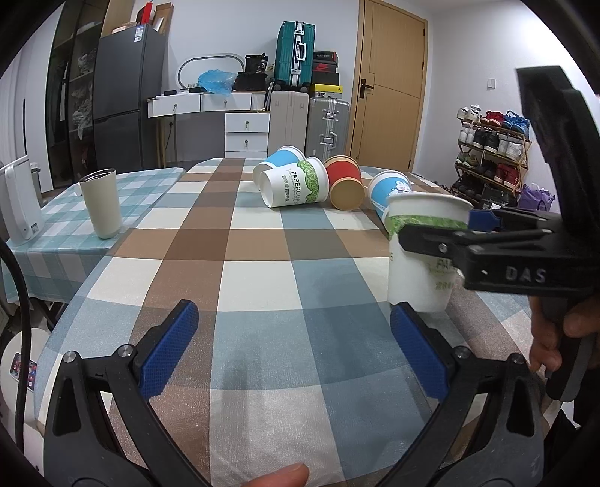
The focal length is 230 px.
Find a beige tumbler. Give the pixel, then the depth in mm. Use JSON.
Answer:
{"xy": [101, 203], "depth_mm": 328}

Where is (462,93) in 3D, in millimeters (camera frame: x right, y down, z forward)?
(2035, -1746, 1816)

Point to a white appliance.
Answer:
(17,202)

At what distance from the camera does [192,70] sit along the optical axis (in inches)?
65.37

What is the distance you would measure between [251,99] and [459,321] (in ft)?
6.207

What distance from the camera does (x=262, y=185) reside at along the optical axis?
35.7cm

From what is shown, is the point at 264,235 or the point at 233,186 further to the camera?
the point at 233,186

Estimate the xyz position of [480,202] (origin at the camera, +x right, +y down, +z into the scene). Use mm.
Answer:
(1572, -294, 1462)

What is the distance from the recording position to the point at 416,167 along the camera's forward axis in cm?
295.3

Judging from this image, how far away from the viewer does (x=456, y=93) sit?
1.911 metres

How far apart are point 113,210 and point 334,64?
218.4cm

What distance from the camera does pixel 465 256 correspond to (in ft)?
0.326

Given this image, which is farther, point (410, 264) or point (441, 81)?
point (441, 81)

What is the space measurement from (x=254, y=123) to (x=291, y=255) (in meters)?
1.697

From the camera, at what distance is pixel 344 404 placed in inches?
4.49

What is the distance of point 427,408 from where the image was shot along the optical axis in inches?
4.11

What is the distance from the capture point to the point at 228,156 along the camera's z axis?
1.769m

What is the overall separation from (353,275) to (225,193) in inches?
10.86
